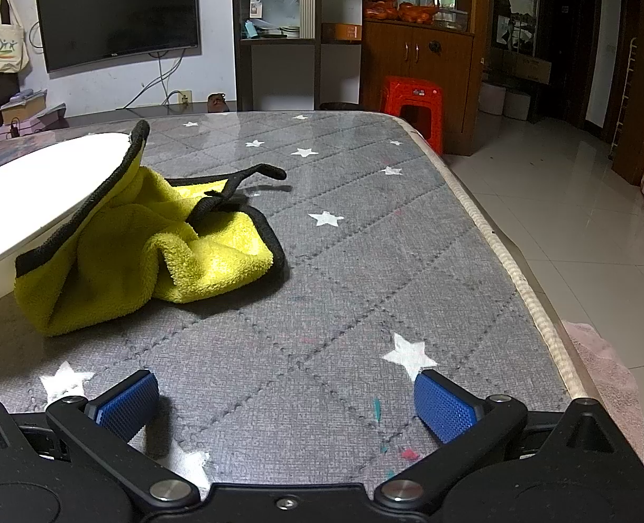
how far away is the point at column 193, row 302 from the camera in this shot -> 15.5 centimeters from the camera.
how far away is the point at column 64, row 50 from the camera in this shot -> 179.8 centimeters from the camera.
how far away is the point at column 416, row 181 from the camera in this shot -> 27.3 centimeters from the camera.
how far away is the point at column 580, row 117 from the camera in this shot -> 358.4 centimeters from the camera.
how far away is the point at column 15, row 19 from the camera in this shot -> 158.4 centimeters from the camera.
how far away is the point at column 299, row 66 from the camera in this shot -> 193.4 centimeters from the camera.
